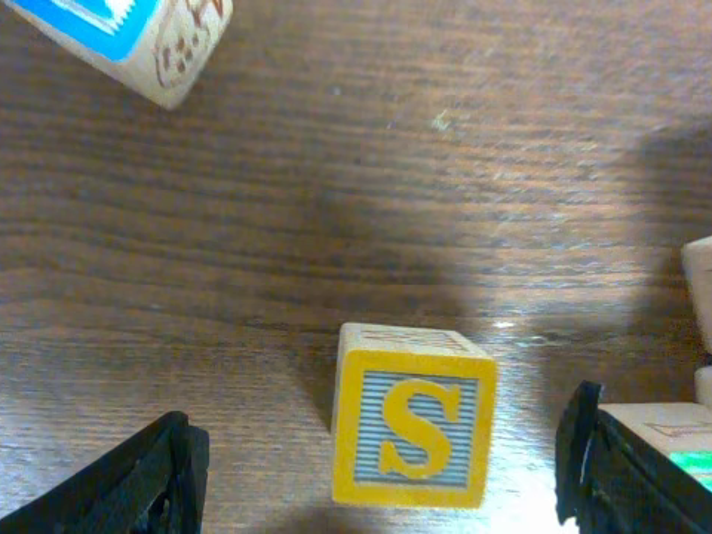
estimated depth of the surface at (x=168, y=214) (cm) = 11.8
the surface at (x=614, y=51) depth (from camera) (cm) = 12.2
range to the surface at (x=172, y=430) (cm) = 8.2
